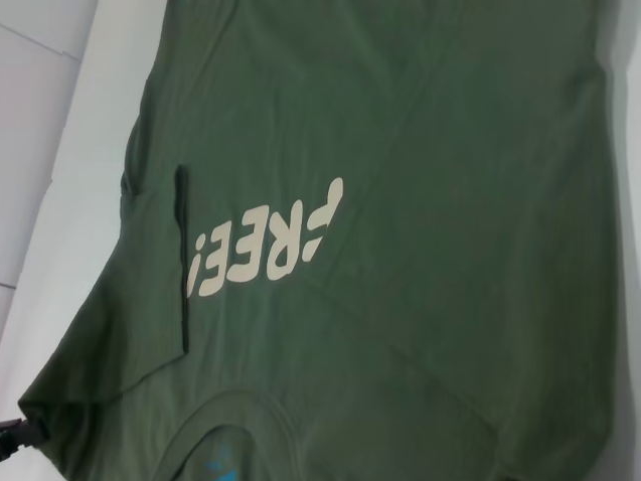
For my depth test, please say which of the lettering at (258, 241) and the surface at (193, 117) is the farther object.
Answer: The surface at (193, 117)
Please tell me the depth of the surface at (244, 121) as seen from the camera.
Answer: ~47.4 cm
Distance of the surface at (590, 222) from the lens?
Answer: ~22.6 cm
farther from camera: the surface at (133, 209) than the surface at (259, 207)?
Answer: Yep
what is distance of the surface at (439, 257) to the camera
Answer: ~27.6 cm
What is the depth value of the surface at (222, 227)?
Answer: ~45.2 cm
